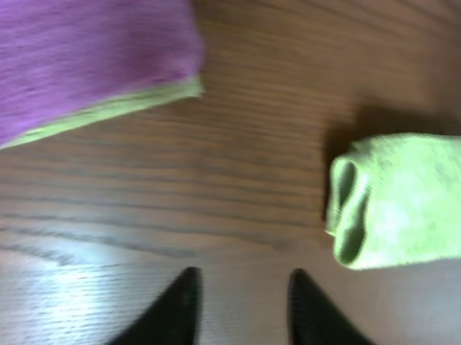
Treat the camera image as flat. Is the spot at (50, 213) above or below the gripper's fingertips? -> The spot at (50, 213) appears above the gripper's fingertips in the camera image.
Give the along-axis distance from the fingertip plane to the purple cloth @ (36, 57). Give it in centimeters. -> It's 7.7 cm.
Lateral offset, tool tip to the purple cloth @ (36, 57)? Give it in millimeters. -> About 92 mm left.
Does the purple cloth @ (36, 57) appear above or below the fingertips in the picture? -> The purple cloth @ (36, 57) appears above the fingertips in the picture.
